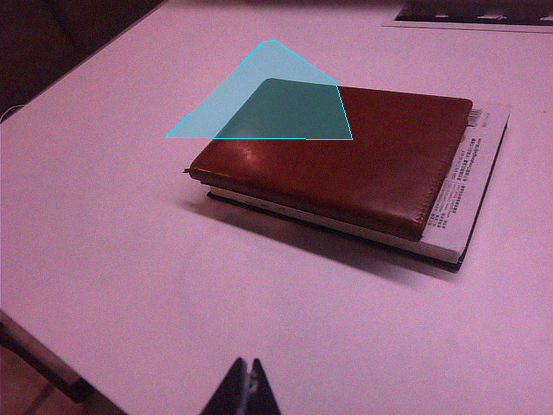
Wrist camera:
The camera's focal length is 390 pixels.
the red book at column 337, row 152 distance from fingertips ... 26 cm
